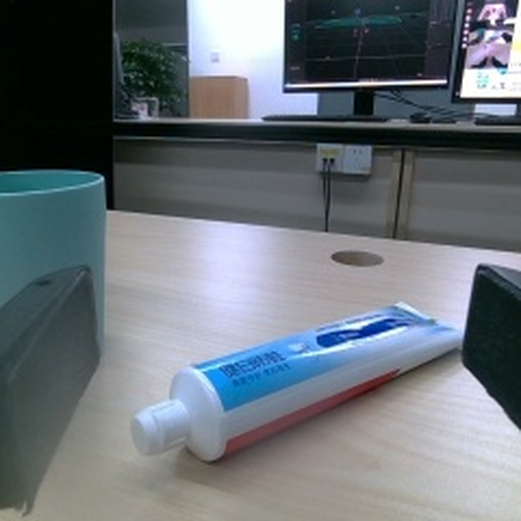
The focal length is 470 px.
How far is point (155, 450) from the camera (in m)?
0.172
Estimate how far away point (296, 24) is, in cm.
175.3
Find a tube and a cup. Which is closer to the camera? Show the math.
Tube: pixel (242, 396), depth ≈ 18.3 cm
Cup: pixel (18, 222), depth ≈ 21.0 cm
Depths: 18.3 < 21.0
Answer: tube
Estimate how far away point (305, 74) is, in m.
1.802
